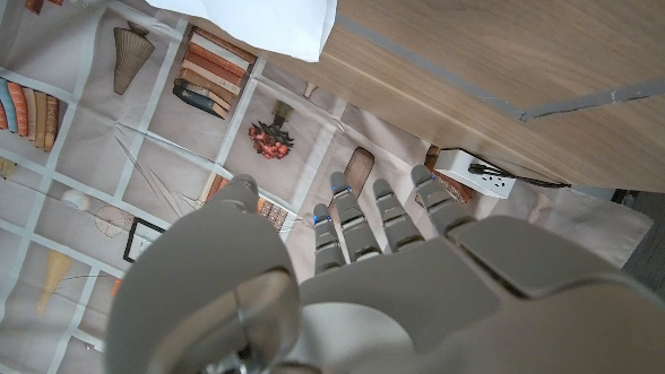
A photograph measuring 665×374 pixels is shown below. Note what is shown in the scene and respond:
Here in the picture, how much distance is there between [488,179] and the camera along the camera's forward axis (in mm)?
521

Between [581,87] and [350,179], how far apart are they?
15.04 inches

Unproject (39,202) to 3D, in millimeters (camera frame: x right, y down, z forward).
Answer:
(-640, 32, 520)

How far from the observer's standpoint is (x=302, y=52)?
0.895 feet

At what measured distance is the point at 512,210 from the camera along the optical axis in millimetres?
596

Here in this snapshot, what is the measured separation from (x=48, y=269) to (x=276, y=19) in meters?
0.724

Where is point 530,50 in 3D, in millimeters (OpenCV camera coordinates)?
(155, -98, 207)

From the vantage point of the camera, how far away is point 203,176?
0.536 meters

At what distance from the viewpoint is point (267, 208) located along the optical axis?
548 mm

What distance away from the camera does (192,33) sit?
1.681 feet

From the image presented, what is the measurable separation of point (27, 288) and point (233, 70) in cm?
64.7

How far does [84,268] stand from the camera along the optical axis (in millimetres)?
536

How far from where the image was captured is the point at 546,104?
0.868 ft

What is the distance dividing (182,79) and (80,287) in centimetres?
48.7

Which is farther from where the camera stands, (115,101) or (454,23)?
(115,101)

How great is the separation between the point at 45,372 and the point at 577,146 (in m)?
1.082

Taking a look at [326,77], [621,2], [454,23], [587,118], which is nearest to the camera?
[621,2]

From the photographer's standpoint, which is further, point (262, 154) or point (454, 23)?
point (262, 154)

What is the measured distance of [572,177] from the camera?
41.3 cm

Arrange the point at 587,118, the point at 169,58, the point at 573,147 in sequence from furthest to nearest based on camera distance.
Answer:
the point at 169,58, the point at 573,147, the point at 587,118

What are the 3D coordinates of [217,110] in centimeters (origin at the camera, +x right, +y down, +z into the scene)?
(-24.4, -14.9, 52.7)

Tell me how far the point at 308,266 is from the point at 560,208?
0.587m

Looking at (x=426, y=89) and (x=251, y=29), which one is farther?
(x=426, y=89)
